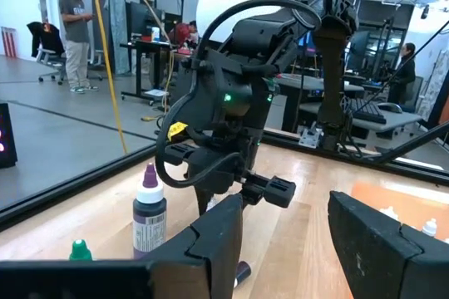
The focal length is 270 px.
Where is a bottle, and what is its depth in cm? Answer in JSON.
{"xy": [150, 204], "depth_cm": 27.7}
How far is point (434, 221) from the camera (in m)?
0.412
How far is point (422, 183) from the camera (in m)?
0.683
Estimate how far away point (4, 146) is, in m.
2.038
